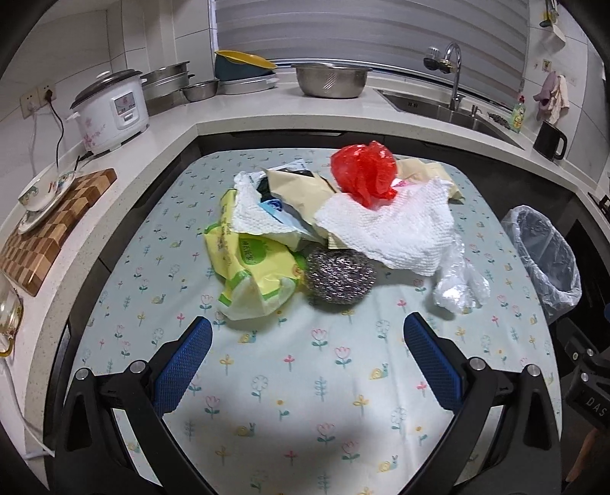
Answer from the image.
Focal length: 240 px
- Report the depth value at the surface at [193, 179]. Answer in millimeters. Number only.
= 449
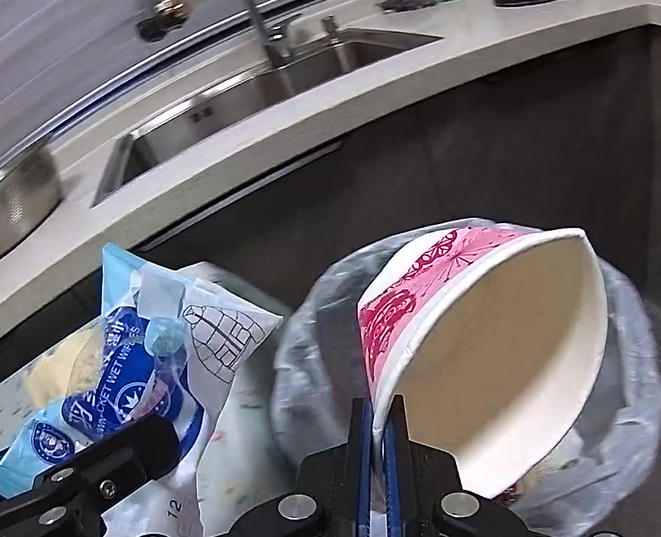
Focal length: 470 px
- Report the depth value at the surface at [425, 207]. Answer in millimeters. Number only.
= 669
